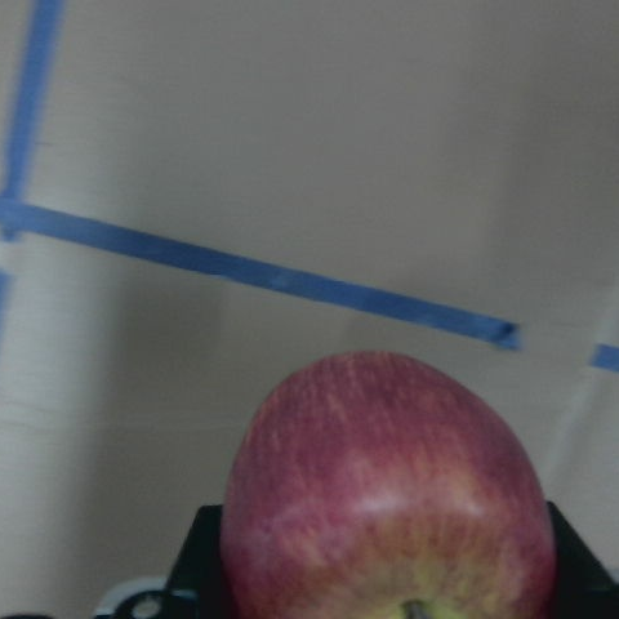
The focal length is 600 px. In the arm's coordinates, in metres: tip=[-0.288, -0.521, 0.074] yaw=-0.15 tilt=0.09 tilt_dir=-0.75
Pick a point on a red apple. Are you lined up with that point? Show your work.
Red apple: at (384, 499)
Spot straight below the gripper: (373, 526)
Offset right in the image: about -0.003 m
Offset up in the image: about 0.024 m
Image right, in the arm's axes = (cos(yaw), sin(yaw)) = (cos(-0.15), sin(-0.15)) = (0.989, -0.149)
Image up, in the arm's axes = (-sin(yaw), cos(yaw)) = (0.149, 0.989)
Move = offset right * image right + offset up * image up = -0.003 * (0.989, -0.149) + 0.024 * (0.149, 0.989) = (0.001, 0.024) m
New position = tip + move = (-0.288, -0.521) + (0.001, 0.024) = (-0.287, -0.497) m
Distance to move = sqrt(0.001^2 + 0.024^2) = 0.024 m
Lined up (within 0.02 m)? 0.024 >= 0.02, so no
